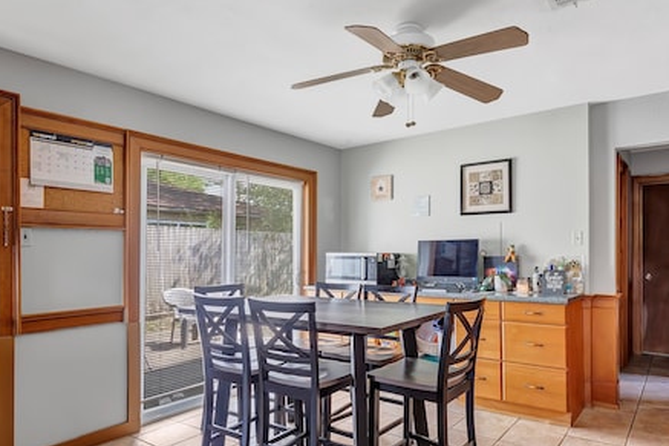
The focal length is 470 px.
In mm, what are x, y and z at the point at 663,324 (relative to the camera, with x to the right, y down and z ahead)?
(3869, 1190, 5409)

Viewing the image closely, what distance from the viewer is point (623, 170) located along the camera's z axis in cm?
479

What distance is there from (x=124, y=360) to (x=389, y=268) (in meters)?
2.50

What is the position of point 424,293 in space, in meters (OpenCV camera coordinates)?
(0.80, 0.62, 4.11)

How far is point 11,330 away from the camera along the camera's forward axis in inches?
110

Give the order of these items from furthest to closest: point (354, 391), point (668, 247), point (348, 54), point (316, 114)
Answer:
point (668, 247), point (316, 114), point (348, 54), point (354, 391)

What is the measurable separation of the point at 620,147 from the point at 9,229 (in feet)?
14.6

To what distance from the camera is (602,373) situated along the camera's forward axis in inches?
150

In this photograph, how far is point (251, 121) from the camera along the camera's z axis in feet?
14.4

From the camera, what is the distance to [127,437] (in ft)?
10.7

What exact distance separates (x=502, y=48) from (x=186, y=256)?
2859mm

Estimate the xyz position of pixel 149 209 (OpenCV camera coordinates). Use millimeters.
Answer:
(-1430, -103, 3660)

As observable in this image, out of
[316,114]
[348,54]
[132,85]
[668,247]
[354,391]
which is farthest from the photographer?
[668,247]

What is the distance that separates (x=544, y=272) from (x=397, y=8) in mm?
2644

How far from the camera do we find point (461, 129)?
459 centimetres

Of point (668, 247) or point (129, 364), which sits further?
point (668, 247)

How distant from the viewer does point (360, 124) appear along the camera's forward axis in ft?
14.7

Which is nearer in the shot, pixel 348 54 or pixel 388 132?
pixel 348 54

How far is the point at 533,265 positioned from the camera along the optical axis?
409 centimetres

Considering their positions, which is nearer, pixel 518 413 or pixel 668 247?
pixel 518 413

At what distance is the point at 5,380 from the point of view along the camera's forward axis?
275 cm

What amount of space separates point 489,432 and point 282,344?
1766 mm

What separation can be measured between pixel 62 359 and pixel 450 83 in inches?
114
